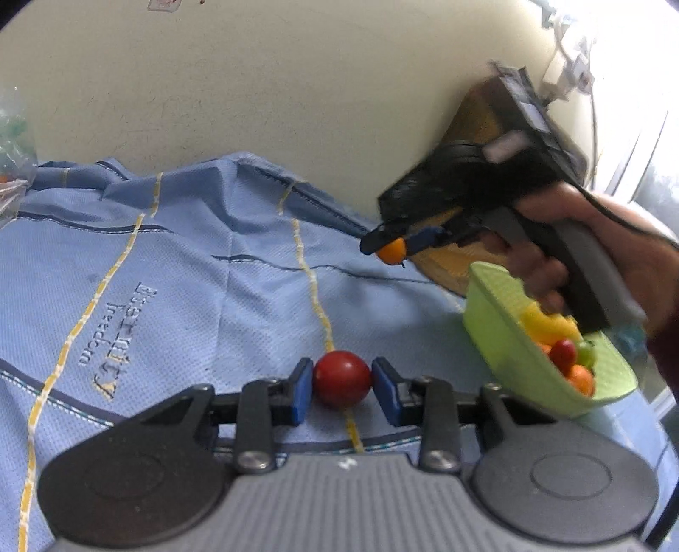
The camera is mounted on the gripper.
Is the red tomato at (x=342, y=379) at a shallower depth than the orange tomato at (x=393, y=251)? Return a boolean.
True
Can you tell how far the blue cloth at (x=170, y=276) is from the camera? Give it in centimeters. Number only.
19
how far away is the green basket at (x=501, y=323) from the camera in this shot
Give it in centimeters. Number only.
22
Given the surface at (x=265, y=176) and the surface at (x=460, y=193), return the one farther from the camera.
surface at (x=265, y=176)
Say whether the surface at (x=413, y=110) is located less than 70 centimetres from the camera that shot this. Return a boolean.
True
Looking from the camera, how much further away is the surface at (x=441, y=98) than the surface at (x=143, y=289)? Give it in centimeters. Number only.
15
